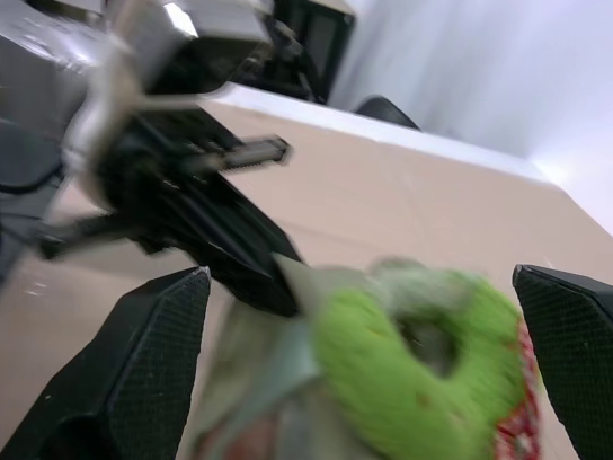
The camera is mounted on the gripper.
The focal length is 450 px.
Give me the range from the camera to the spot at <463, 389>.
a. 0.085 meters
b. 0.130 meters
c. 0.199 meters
b

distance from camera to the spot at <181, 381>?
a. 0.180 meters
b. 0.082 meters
b

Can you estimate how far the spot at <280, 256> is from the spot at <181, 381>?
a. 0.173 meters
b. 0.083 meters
b

